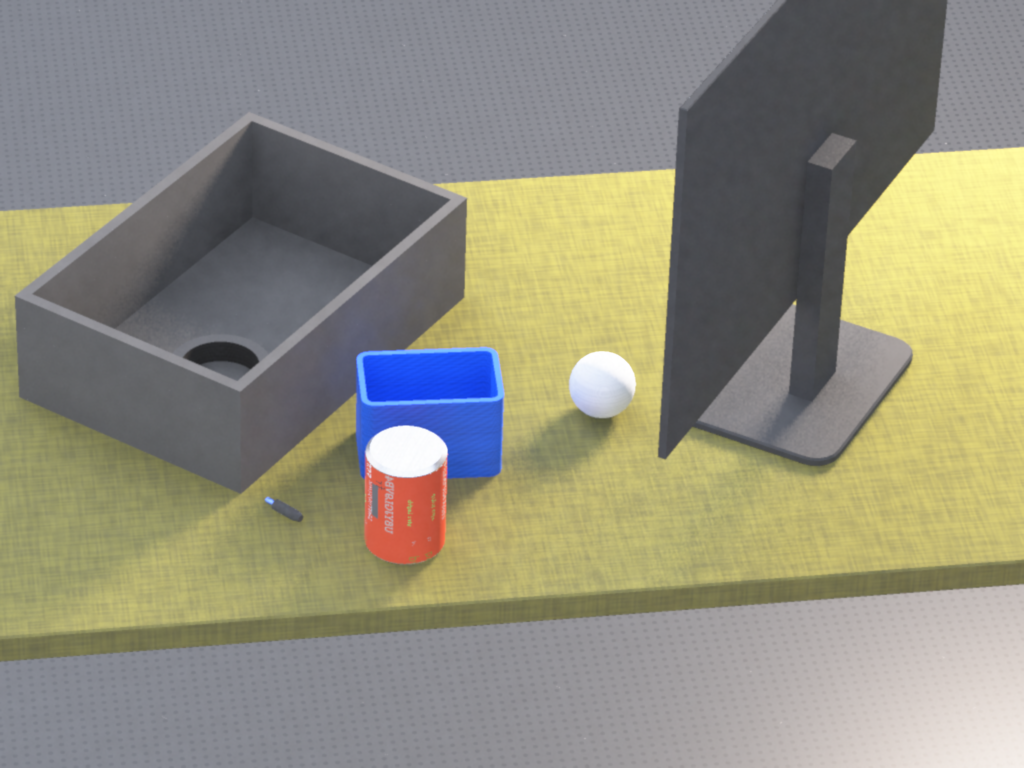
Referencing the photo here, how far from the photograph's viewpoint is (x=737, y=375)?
4.433m

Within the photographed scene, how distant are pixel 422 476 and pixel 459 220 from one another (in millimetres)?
409

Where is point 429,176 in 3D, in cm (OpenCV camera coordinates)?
(-10.4, -26.2, 579.9)

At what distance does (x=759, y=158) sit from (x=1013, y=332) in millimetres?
500

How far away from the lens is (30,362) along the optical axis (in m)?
4.354

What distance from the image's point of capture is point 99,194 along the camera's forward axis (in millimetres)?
5747

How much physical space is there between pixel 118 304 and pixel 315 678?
0.706 metres

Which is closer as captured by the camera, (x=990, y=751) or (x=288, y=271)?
(x=288, y=271)

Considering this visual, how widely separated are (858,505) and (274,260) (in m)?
0.670

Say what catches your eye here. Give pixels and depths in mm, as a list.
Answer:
- bin (435, 403): 4253 mm
- can (405, 495): 4150 mm

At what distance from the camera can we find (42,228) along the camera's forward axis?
4612 millimetres

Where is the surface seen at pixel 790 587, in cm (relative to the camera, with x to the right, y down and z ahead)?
(25.6, 18.7, 421.2)

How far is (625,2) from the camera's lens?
613.9 cm

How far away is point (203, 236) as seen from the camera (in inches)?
179.58

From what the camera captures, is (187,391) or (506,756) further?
(506,756)

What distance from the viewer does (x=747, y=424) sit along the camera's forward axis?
172.11 inches

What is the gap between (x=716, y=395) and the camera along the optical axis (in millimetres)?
4222

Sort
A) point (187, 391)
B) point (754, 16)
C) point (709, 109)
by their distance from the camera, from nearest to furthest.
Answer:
point (709, 109) → point (187, 391) → point (754, 16)
